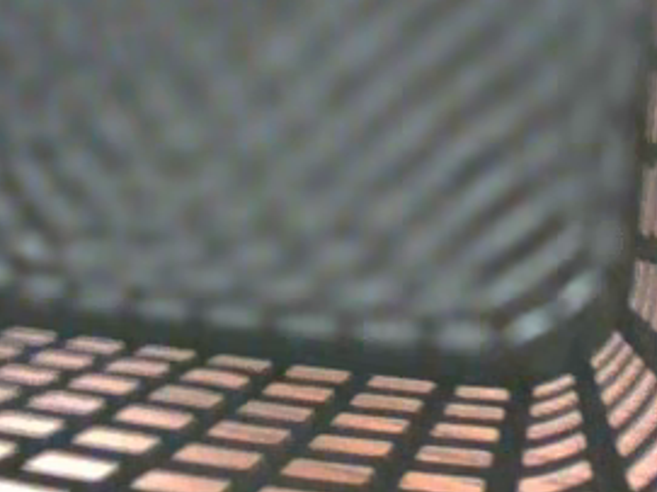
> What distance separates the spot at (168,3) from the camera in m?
The camera is 0.382 m from the spot at (168,3).
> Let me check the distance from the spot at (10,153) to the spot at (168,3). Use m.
It's about 0.114 m.
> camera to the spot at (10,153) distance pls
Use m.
It's roughly 0.414 m from the lens.
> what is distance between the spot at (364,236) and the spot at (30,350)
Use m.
About 0.165 m.
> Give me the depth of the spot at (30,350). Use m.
Approximately 0.376 m.
